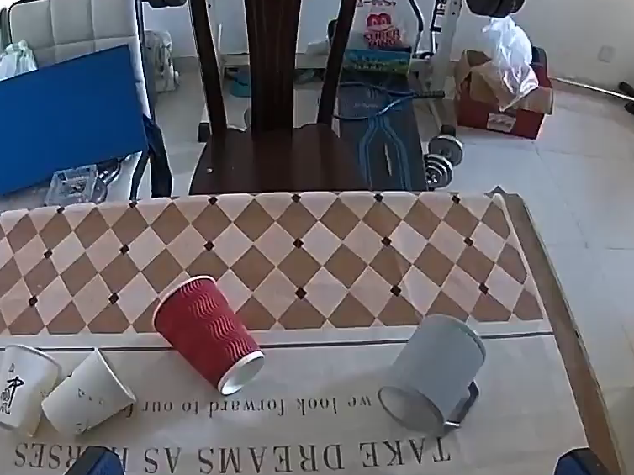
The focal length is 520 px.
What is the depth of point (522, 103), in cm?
202.3
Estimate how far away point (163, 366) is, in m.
0.582
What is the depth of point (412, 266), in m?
0.697
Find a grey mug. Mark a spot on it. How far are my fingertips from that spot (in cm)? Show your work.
Where the fingertips would meet: pixel (341, 445), depth ≈ 12.9 cm
Grey mug: pixel (436, 374), depth ≈ 51.1 cm
Ahead = object depth − fingertip depth = 51.1 − 12.9 = 38.2 cm
Right of the fingertips ≈ 9.9 cm
Down from the fingertips ≈ 3.5 cm
Total distance = √(ahead² + right² + down²) = √(38.2² + 9.9² + 3.5²) = 39.6 cm
